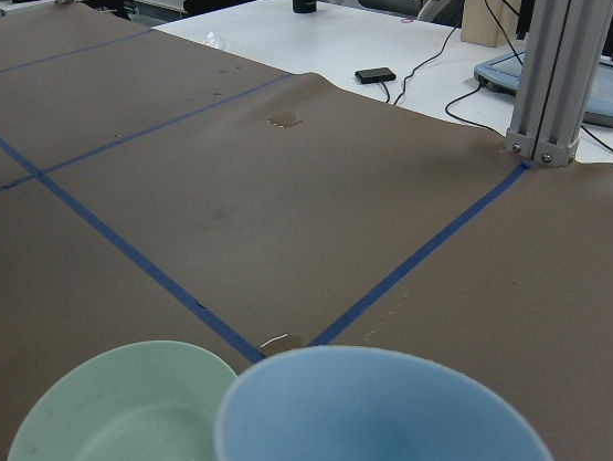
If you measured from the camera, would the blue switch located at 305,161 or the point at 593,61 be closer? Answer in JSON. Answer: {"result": null}
What distance separates the point at 324,428 from the camera? [inches] Roughly is fine. Answer in JSON. Answer: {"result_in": 7}
Point to the green bowl. Answer in JSON. Answer: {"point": [165, 454]}
